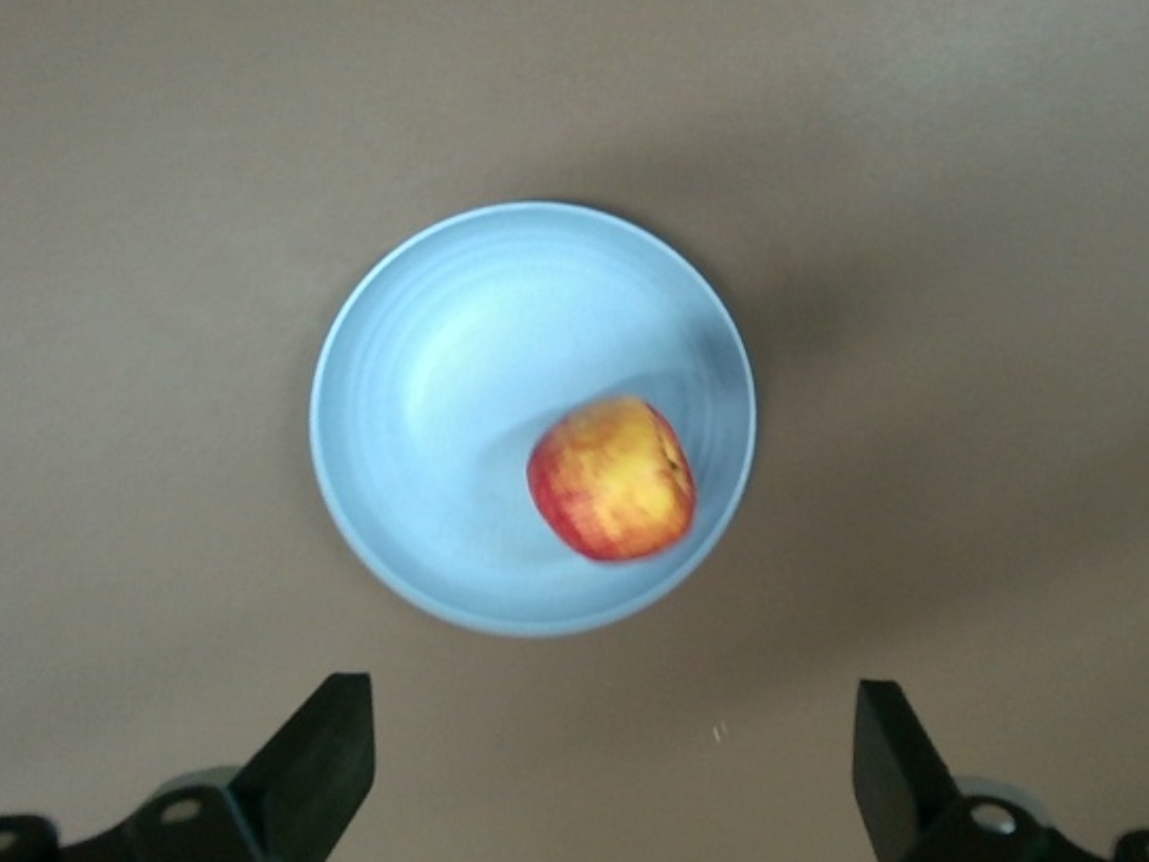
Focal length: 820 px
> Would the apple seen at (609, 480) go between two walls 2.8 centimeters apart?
no
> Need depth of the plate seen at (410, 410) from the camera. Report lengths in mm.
383 millimeters
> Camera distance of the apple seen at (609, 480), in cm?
33.8 centimeters
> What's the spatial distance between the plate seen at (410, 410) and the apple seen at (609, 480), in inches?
4.3 inches
